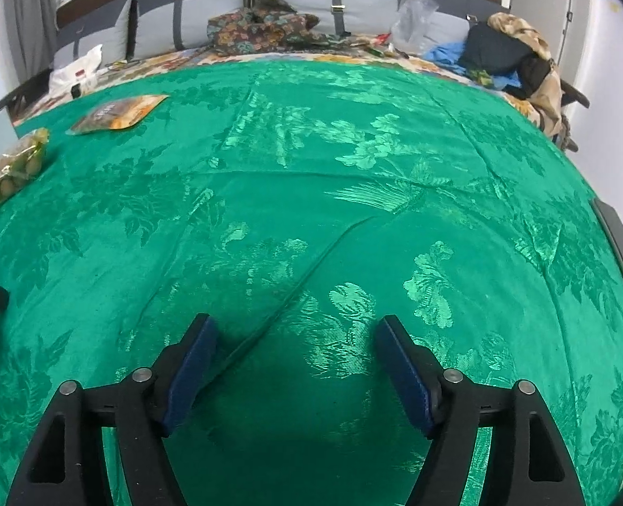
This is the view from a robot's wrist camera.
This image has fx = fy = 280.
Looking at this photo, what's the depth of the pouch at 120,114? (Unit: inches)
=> 10.1 in
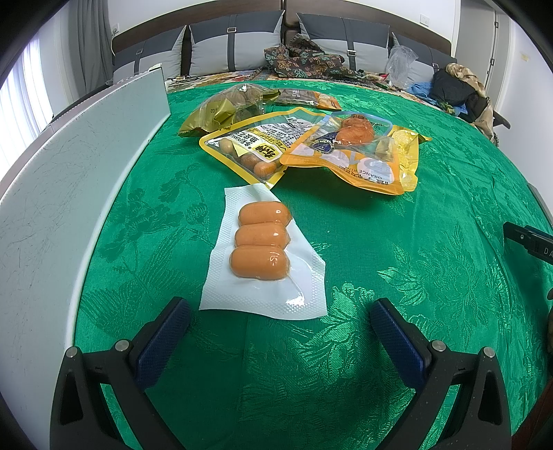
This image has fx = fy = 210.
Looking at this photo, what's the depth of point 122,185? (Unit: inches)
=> 7.1 in
